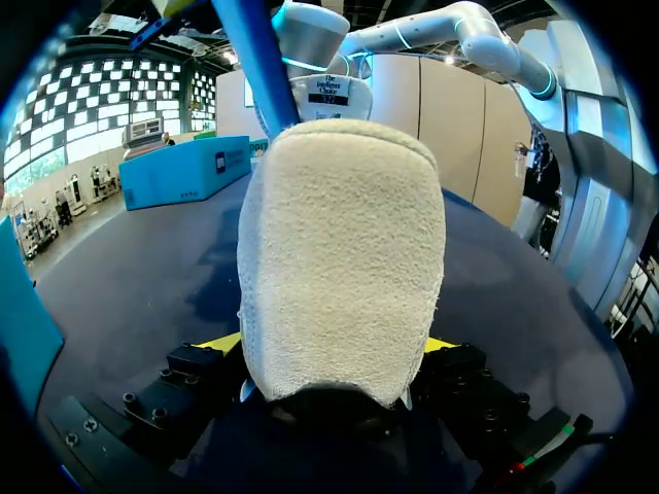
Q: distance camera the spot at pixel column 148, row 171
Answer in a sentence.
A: Along the camera's viewing axis, the spot at pixel column 148, row 171 is 369 mm out.
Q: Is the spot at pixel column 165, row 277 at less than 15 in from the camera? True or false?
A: True
